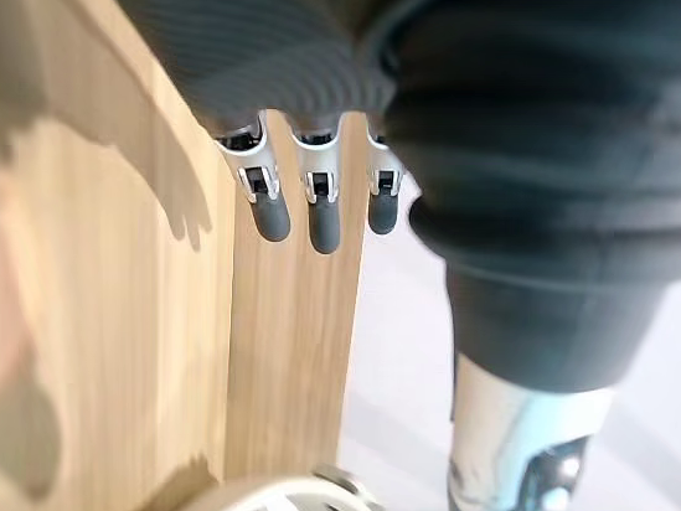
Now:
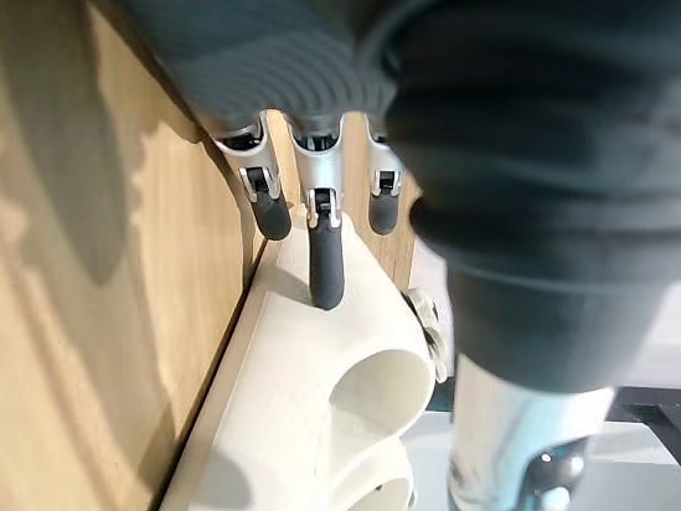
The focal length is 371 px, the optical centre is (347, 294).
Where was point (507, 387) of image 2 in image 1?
on the gripper
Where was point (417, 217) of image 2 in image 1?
on the gripper
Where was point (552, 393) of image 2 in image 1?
on the gripper
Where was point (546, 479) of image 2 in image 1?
on the gripper
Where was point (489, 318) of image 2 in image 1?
on the gripper
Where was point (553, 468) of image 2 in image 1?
on the gripper
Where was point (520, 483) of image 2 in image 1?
on the gripper
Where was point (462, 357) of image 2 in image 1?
on the gripper
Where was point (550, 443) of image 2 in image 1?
on the gripper
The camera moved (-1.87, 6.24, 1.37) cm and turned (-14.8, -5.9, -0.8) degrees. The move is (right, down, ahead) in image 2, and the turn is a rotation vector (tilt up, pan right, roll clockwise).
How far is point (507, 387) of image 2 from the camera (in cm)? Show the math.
Same point in image 1: it moves with the camera, so can't triangulate
Depth ≈ 6.4 cm
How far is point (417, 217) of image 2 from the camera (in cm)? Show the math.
Same point in image 1: it moves with the camera, so can't triangulate
Depth ≈ 6.6 cm
